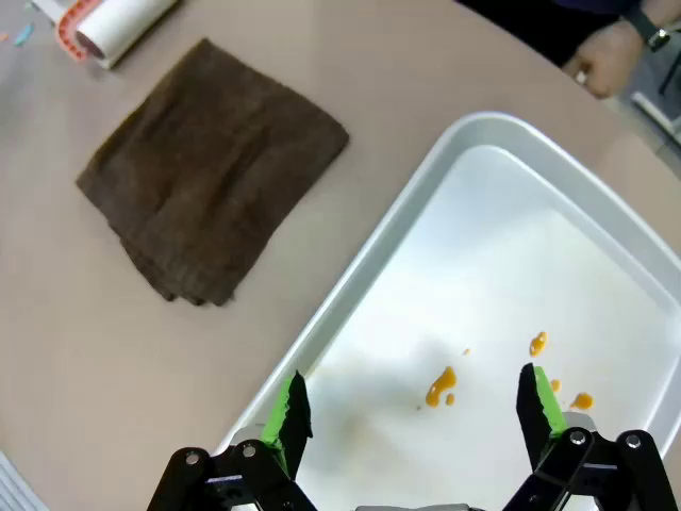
whats closer to the camera point 130,345 or point 629,452
Answer in JSON. Answer: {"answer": "point 629,452"}
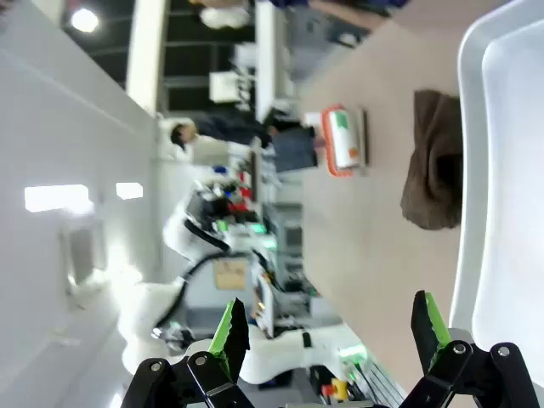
whats closer to the camera the cloth at 433,174 or point 219,52
Answer in JSON. Answer: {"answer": "cloth at 433,174"}
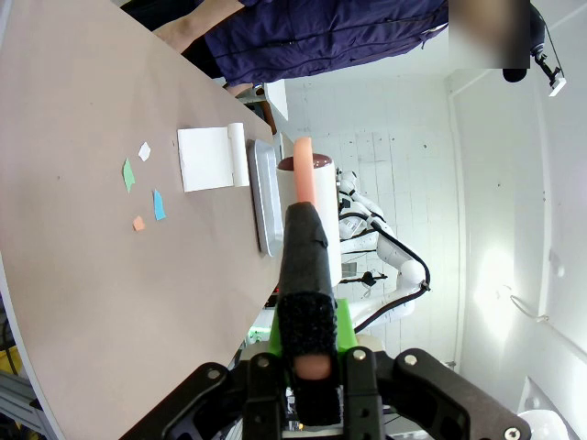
whats closer to the camera point 204,273 or the stick at 304,172
Answer in JSON. Answer: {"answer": "stick at 304,172"}
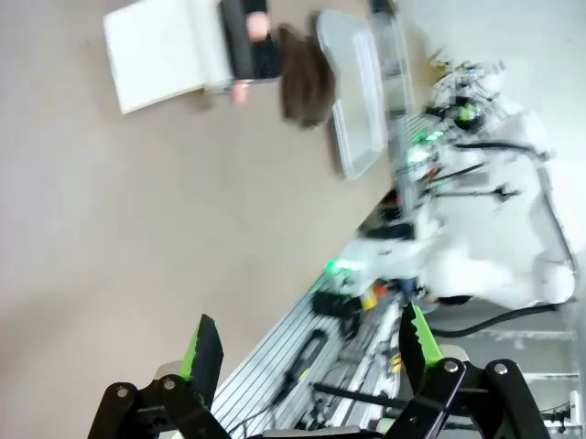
whats closer to the camera point 336,118 or the table at 111,230
Answer in JSON. Answer: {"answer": "table at 111,230"}
